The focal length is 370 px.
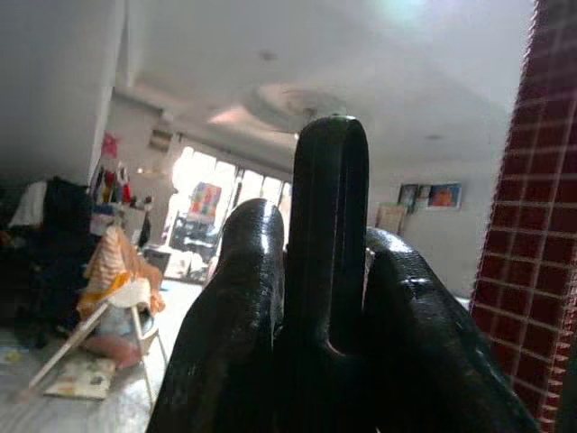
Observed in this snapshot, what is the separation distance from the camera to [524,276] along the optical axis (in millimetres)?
660

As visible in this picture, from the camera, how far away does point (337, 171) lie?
72 mm

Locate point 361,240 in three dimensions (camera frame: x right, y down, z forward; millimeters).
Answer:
(14, 5, 74)

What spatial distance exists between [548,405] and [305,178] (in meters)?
0.735

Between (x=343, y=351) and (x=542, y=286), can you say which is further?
(x=542, y=286)

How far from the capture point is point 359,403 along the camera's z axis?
0.218 feet

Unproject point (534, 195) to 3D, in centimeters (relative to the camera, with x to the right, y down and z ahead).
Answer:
(44.7, -3.8, 67.0)

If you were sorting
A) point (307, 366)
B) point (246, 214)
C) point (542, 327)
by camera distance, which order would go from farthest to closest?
point (542, 327) > point (246, 214) > point (307, 366)

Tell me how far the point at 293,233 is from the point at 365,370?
0.029m

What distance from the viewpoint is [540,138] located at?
67.9 centimetres

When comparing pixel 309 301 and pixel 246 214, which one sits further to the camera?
pixel 246 214

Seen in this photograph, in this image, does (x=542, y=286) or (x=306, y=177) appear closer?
(x=306, y=177)

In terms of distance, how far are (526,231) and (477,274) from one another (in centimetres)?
12.5

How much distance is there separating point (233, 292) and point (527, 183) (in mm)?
774

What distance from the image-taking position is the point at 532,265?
65.2 centimetres

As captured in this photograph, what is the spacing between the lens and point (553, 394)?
0.594 m

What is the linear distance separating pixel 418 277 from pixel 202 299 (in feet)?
0.129

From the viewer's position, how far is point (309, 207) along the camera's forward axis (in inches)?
2.82

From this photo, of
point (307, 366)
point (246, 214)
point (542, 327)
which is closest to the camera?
point (307, 366)

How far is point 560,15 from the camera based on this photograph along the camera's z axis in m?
0.694

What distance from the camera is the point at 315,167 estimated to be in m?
0.073

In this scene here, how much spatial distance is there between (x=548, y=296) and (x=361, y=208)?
70.4 centimetres

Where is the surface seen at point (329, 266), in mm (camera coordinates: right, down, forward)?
(7, 10, 70)
